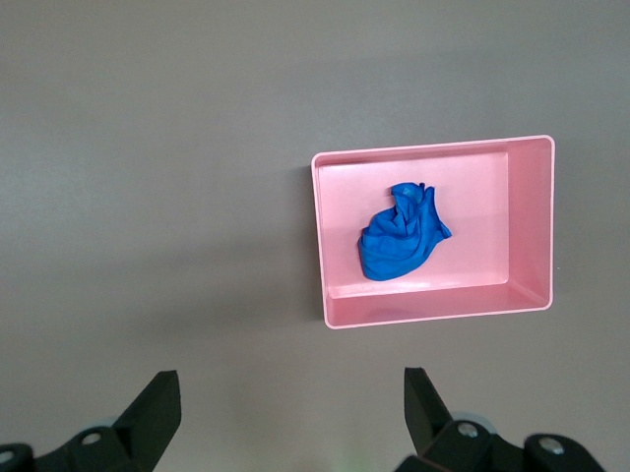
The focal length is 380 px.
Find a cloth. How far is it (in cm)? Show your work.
Position in the image: (401, 236)
Edge pixels: (358, 245), (437, 215)
Apparent span = sqrt((437 - 358)^2 + (245 - 215)^2) = 85 px
Actual span: about 12.8 cm
Depth = focal length * actual span / apparent span = 380 * 12.8 / 85 = 57.2 cm
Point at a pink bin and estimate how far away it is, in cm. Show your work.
Position in the image: (493, 186)
Edge pixels: (319, 241), (552, 223)
Apparent span = sqrt((552 - 319)^2 + (241 - 223)^2) = 234 px
Actual span: about 33.3 cm
Depth = focal length * actual span / apparent span = 380 * 33.3 / 234 = 54.1 cm
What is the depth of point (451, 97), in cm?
57.5
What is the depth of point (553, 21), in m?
0.559
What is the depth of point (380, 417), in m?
0.663
